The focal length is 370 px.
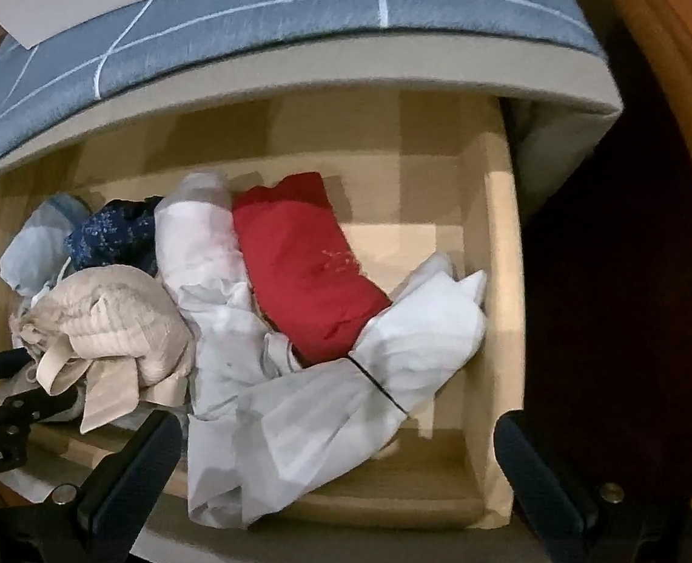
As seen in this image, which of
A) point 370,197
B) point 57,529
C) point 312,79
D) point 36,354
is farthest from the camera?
point 370,197

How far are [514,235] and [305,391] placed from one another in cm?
11.2

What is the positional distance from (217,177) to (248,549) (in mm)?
206

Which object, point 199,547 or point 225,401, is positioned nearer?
point 199,547

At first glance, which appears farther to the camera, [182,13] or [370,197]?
[370,197]

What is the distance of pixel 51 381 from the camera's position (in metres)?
0.14

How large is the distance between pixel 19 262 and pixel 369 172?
0.30m

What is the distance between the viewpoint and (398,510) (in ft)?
0.45

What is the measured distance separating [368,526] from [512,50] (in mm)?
194

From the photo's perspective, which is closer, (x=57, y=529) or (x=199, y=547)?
(x=57, y=529)

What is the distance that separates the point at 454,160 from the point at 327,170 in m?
0.09

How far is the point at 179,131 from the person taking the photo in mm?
282

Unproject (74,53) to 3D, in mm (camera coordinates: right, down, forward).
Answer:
(-143, -126, 133)

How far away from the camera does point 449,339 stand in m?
0.16

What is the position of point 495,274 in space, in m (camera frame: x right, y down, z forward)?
(0.065, -0.004, 0.154)

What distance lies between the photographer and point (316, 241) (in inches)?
7.93

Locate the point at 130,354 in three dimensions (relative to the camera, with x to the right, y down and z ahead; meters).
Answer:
(-0.102, 0.034, 0.154)

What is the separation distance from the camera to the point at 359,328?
0.17 meters

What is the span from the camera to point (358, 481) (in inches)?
6.40

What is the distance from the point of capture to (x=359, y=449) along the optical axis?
0.14 meters

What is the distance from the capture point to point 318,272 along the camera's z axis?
188mm

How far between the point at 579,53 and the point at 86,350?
25.1cm

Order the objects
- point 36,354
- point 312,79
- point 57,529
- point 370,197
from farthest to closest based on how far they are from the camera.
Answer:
1. point 370,197
2. point 36,354
3. point 312,79
4. point 57,529
